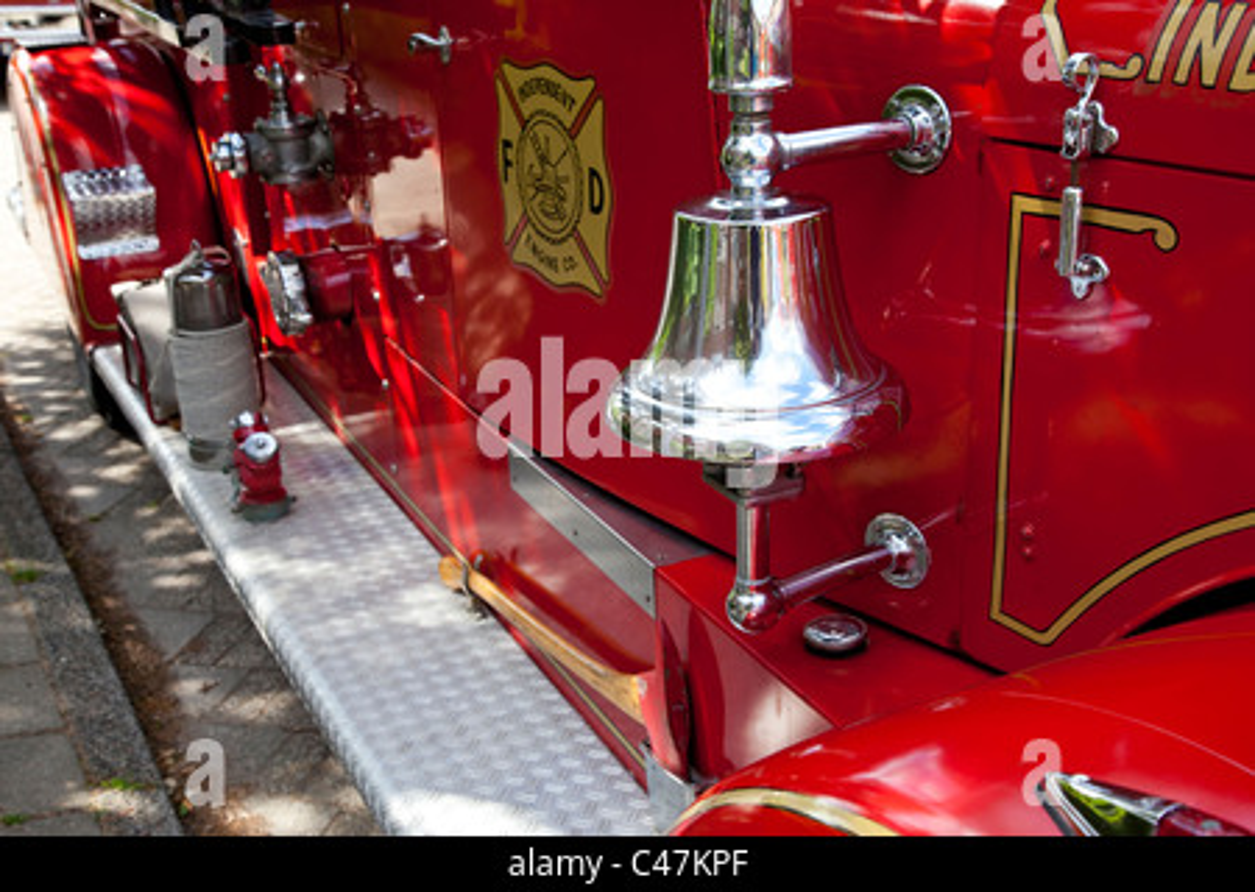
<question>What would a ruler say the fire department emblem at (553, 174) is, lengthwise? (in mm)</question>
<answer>301 mm</answer>
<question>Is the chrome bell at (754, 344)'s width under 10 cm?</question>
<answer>No</answer>
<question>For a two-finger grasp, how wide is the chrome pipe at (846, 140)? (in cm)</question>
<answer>3 cm</answer>
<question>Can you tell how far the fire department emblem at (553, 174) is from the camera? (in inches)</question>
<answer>115 in</answer>
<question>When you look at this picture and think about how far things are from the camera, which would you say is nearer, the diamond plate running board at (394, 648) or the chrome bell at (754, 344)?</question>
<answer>The chrome bell</answer>
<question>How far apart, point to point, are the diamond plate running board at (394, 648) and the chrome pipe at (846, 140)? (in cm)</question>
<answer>156 cm</answer>
